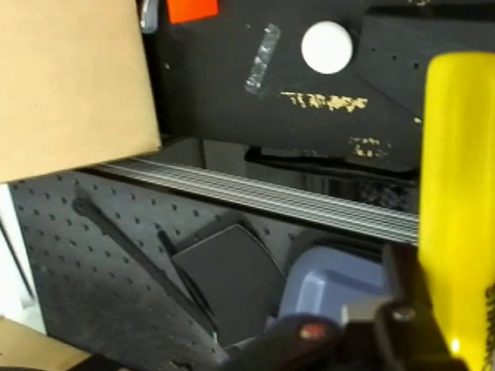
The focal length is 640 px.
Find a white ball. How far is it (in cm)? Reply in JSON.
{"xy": [327, 48], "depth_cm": 50.0}
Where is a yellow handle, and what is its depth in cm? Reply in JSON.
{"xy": [464, 179], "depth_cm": 14.5}
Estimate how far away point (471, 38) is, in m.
0.439
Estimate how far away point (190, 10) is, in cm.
56.4
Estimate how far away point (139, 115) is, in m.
0.605
